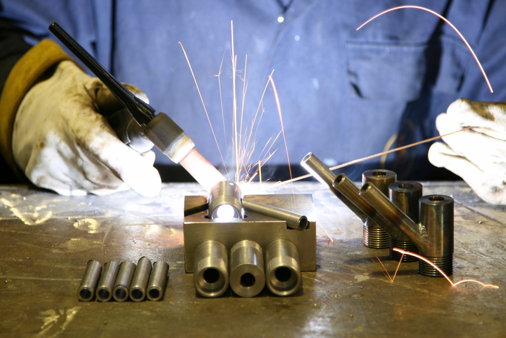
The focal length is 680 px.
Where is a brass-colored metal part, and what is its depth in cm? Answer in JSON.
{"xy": [252, 227], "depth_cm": 54.0}
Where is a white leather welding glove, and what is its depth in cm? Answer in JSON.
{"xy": [78, 139], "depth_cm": 69.8}
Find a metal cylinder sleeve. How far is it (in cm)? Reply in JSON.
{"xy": [437, 234], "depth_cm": 52.6}
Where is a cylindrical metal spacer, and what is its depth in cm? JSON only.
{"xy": [89, 281], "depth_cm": 51.3}
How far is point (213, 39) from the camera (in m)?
0.865
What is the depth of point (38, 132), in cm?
75.6
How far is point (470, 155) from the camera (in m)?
0.694
